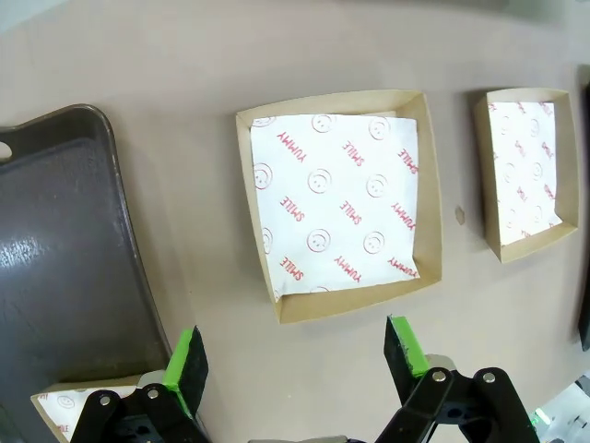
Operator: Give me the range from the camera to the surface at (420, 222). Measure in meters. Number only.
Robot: 0.251
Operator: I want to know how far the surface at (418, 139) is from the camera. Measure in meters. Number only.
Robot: 0.228
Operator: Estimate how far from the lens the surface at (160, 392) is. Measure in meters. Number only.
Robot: 0.087
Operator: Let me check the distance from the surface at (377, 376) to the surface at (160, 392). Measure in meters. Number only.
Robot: 0.246
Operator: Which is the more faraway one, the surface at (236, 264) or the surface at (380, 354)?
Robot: surface at (380, 354)
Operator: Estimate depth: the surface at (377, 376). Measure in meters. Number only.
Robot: 0.284
